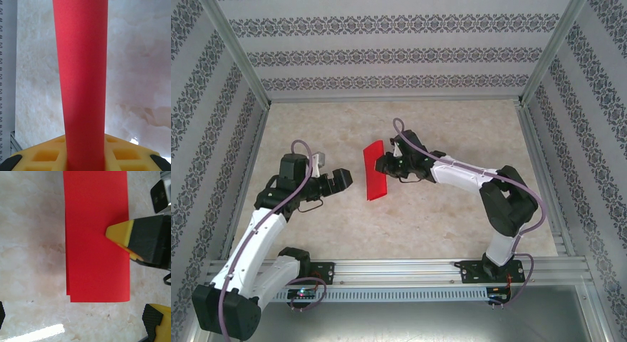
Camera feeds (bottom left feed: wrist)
Measure the spot at 95,288 to the sheet at 96,234, straight line. In cm, please. Answer in JSON.

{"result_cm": 7.6}

Who's closer to the camera, the spot at 132,295 or the sheet at 96,234? Answer in JSON.

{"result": "sheet at 96,234"}

What distance is the spot at 73,179 from the camera at? In cm, please. Answer in JSON.

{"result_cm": 19.7}

